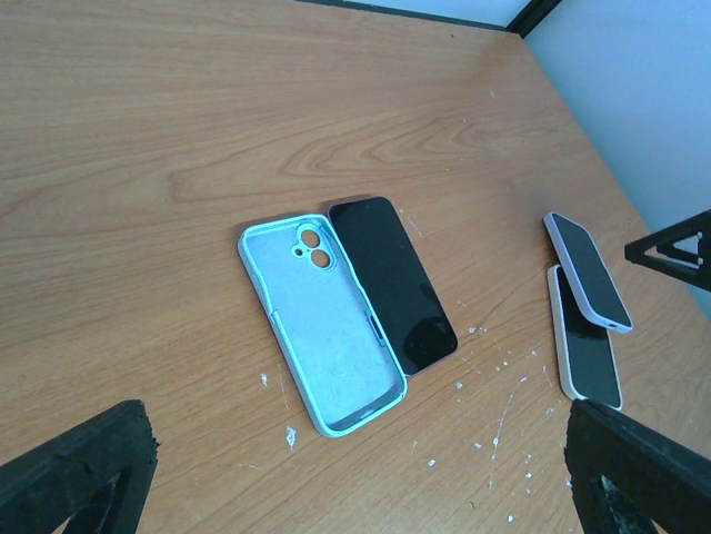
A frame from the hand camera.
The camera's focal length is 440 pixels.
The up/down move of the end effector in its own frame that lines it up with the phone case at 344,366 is 5 in down.
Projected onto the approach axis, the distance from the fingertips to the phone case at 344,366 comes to 7 in.
